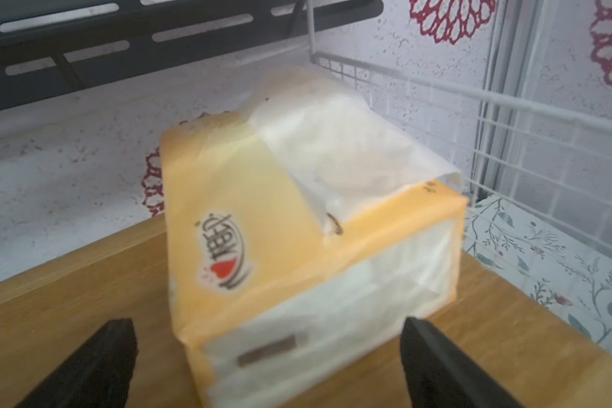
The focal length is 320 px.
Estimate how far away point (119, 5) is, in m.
0.231
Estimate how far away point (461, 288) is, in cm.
12.9
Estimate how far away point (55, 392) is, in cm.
6.6
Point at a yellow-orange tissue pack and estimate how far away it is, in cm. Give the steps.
Pixel: (316, 210)
Endpoints: (169, 298), (431, 151)
Apparent span = √((431 − 169)² + (298 − 151)²) = 300 px
Physical span ≈ 10.2 cm
Depth = focal length × physical span / apparent span = 320 × 10.2 / 300 = 10.9 cm
